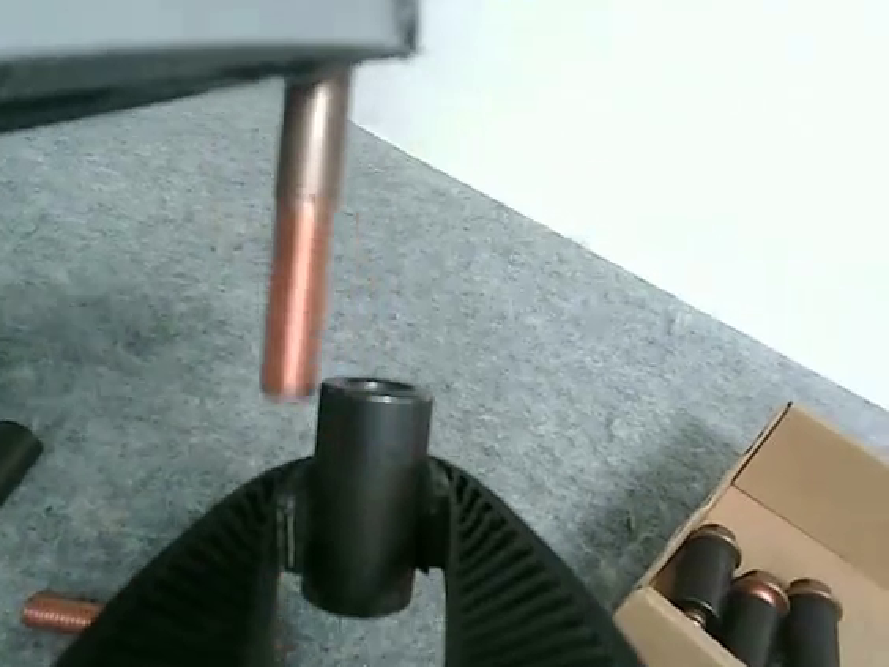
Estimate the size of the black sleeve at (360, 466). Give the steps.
Actual size ≈ 3.9 cm
Opposite edges: (342, 615), (372, 379)
Size in the image = √((372 − 342)² + (615 − 379)²) = 238 px
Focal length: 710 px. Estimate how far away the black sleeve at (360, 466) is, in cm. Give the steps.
Depth = focal length × actual size ÷ size in the image = 710 × 3.9 ÷ 238 = 11.6 cm
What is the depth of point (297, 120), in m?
0.107
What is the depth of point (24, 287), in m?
0.310
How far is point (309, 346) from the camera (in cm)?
11.2
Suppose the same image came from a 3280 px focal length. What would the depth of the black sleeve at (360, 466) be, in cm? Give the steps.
Depth = focal length × actual size ÷ size in the image = 3280 × 3.9 ÷ 238 = 53.7 cm
